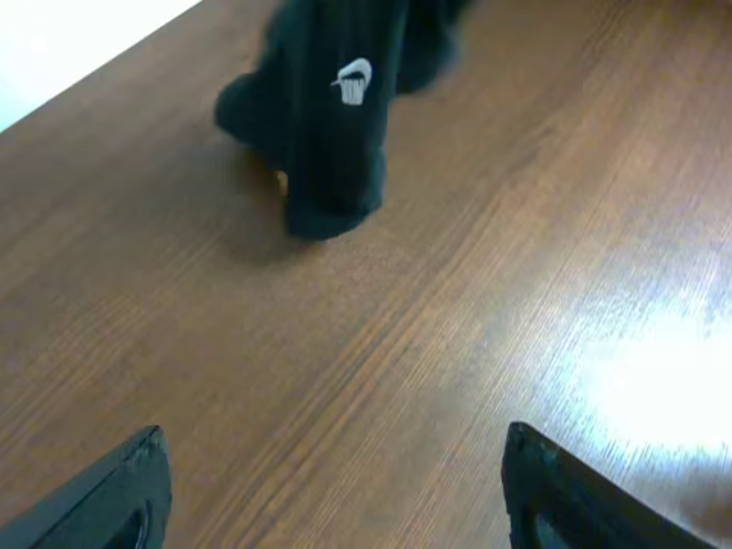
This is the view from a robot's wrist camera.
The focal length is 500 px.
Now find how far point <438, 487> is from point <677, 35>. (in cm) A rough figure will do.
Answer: 62 centimetres.
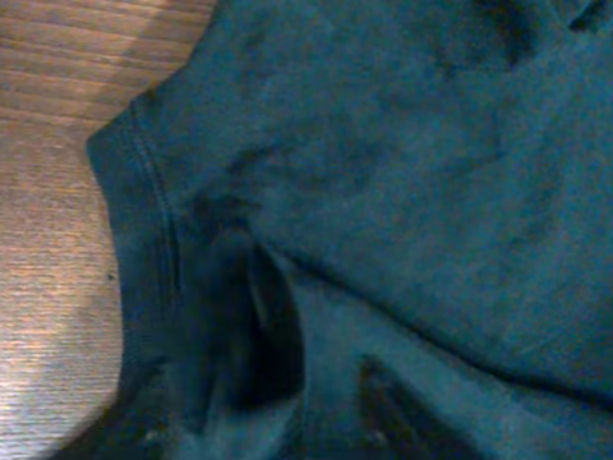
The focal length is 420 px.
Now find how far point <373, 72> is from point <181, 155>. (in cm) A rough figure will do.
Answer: 8 centimetres.
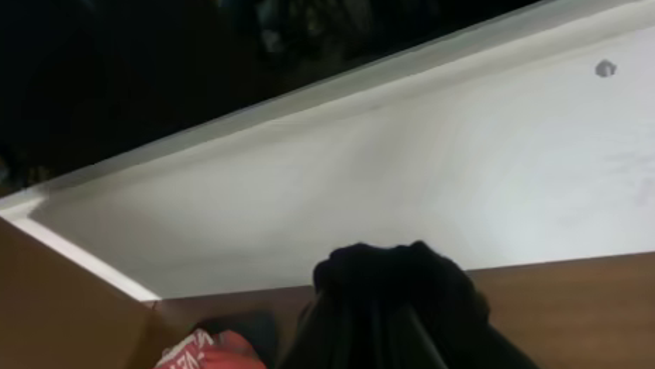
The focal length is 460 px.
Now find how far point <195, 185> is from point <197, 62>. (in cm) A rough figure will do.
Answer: 37 centimetres.
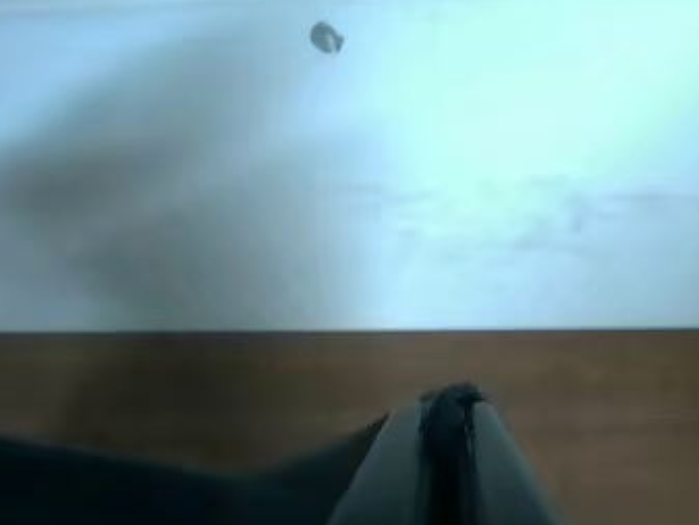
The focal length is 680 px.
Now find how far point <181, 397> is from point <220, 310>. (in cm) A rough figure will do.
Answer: 9 centimetres.
